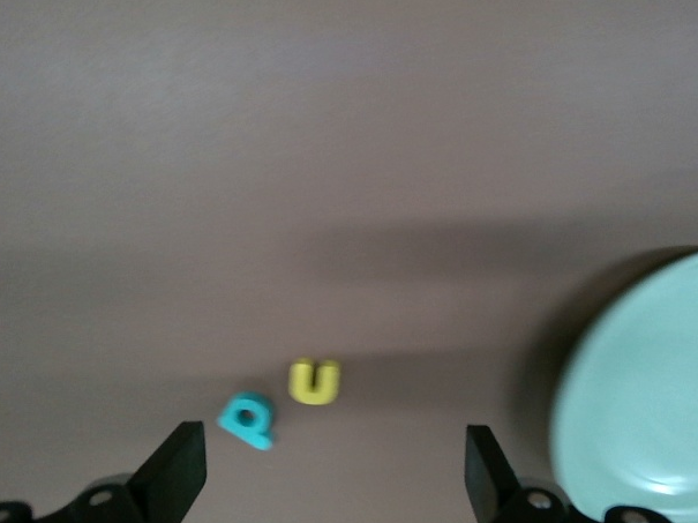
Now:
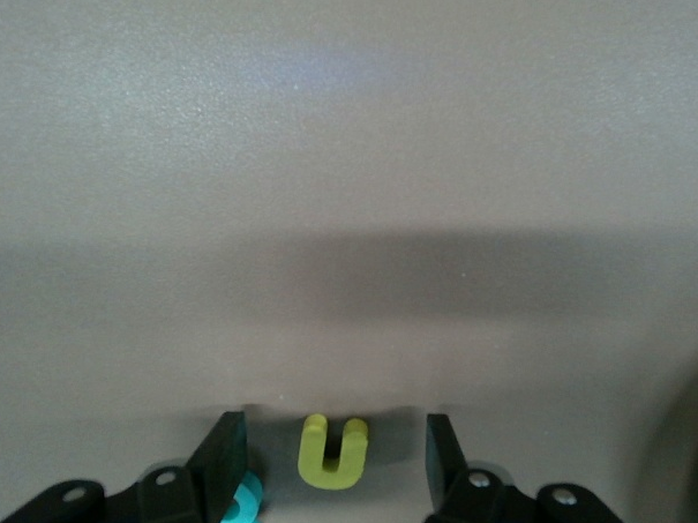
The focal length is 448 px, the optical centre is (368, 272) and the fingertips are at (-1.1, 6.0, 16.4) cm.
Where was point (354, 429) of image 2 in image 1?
[330, 365]
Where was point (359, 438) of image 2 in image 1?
[334, 370]
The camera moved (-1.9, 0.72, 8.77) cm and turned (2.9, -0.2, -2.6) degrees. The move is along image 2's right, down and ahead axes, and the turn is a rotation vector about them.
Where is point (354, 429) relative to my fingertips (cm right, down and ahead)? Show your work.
Same point in image 1: (330, 365)
Lens distortion: small
Corrected for the turn = (330, 365) rotated by (-2.9, 0.2, 2.6) degrees = (326, 387)
Parallax in y = 387 - 429 = -42 px
Pixels from centre = 387 - 272 = 115 px
Depth = (focal length × move down - pixels from centre × move ahead) / parallax = (448 × 0.72 - 115 × 8.77) / (-42) = (322.56 - 1008.55) / (-42) = -685.99 / (-42) = 16.3 cm
Right of the camera = (x - centre x) × depth / focal length = (354 - 368) × 16.3 / 448 = -0.5 cm
Down from the camera = (y - centre y) × depth / focal length = (429 - 272) × 16.3 / 448 = 5.7 cm
Offset = (right, down, depth) - fingertips = (-0.5, 5.7, 16.3) - (-1.1, 6.0, 16.4) = (0.6, -0.3, -0.1) cm
Would the fingertips close on that exact spot? yes
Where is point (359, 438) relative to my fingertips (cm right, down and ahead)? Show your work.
Same point in image 1: (334, 370)
Lens distortion: small
Corrected for the turn = (334, 370) rotated by (-2.9, 0.2, 2.6) degrees = (330, 392)
Parallax in y = 392 - 438 = -46 px
Pixels from centre = 392 - 272 = 120 px
Depth = (focal length × move down - pixels from centre × move ahead) / parallax = (448 × 0.72 - 120 × 8.77) / (-46) = (322.56 - 1052.4) / (-46) = -729.84 / (-46) = 15.9 cm
Right of the camera = (x - centre x) × depth / focal length = (359 - 368) × 15.9 / 448 = -0.3 cm
Down from the camera = (y - centre y) × depth / focal length = (438 - 272) × 15.9 / 448 = 5.9 cm
Offset = (right, down, depth) - fingertips = (-0.3, 5.9, 15.9) - (-1.1, 6.0, 16.4) = (0.8, -0.1, -0.5) cm
Would the fingertips close on that exact spot? yes
